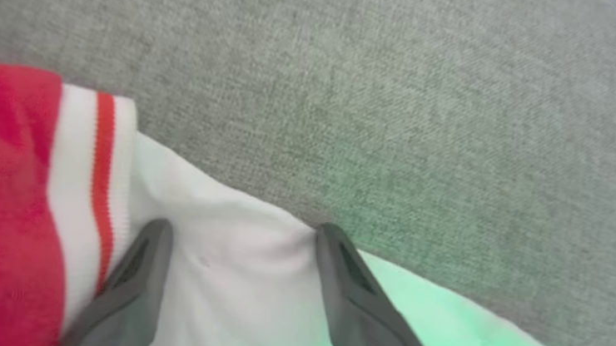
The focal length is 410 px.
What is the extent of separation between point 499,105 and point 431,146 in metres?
0.027

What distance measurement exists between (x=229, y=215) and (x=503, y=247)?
8.1cm

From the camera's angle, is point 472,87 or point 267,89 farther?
point 472,87

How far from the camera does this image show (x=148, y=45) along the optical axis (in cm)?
9.3

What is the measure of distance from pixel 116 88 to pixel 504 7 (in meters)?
0.117

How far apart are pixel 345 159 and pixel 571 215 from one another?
0.254 ft

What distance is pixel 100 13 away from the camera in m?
0.089

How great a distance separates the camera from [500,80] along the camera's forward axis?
0.132 metres

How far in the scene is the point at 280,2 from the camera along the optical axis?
0.349 feet

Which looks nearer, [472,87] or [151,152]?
[151,152]

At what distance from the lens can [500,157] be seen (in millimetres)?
130

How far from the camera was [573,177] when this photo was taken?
5.54 inches

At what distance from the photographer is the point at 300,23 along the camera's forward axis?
0.108 meters

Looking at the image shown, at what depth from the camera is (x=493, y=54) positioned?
0.430ft

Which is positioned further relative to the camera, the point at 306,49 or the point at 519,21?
the point at 519,21

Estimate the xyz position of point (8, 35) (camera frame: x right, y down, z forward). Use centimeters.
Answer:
(-6.7, -3.1, 8.2)

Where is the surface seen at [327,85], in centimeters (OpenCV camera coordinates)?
(0.5, -2.3, 11.0)

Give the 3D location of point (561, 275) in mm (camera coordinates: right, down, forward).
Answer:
(75, 31, 137)

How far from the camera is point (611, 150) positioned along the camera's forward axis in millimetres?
148

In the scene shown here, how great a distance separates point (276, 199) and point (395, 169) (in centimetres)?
3.4

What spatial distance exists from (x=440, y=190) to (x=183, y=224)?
7.1 centimetres
